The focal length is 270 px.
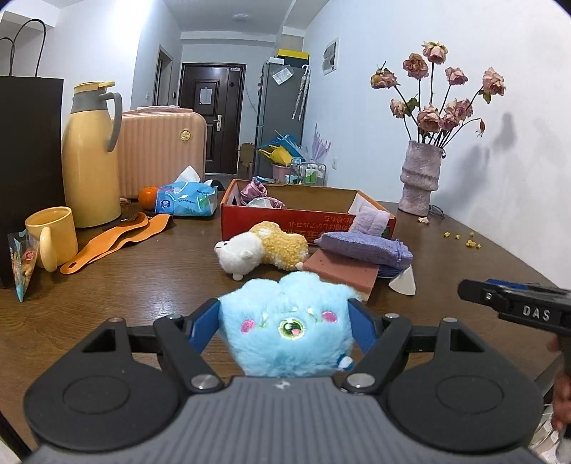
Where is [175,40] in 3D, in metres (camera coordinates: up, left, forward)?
(3.230, 1.790, 3.186)

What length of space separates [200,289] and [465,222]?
3.001ft

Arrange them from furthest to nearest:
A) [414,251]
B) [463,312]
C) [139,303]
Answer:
1. [414,251]
2. [463,312]
3. [139,303]

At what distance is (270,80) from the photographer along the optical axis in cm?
280.9

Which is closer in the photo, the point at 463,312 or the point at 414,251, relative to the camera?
the point at 463,312

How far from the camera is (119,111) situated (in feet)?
1.345

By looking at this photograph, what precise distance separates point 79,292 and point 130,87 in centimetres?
280.9

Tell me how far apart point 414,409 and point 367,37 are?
6.756 ft

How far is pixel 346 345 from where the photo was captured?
0.406 feet

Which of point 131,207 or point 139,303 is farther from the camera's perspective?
point 131,207

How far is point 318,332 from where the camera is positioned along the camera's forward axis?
0.400 feet

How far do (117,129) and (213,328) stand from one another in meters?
0.499

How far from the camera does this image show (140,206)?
0.613 m

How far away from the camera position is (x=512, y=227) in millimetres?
601

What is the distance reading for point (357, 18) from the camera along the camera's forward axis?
1.495 meters

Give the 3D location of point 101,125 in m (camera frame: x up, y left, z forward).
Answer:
(0.231, 0.375, 0.416)

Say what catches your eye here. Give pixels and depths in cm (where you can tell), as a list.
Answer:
- blue plush toy (287,328): 12.3 cm
- purple cloth pouch (363,246): 35.8 cm
- pink sponge block (342,273): 35.3 cm
- lilac rolled towel (369,221): 42.2 cm
- white-and-yellow plush sheep (262,250): 38.7 cm
- red cardboard box (285,222)

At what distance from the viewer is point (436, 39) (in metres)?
0.796
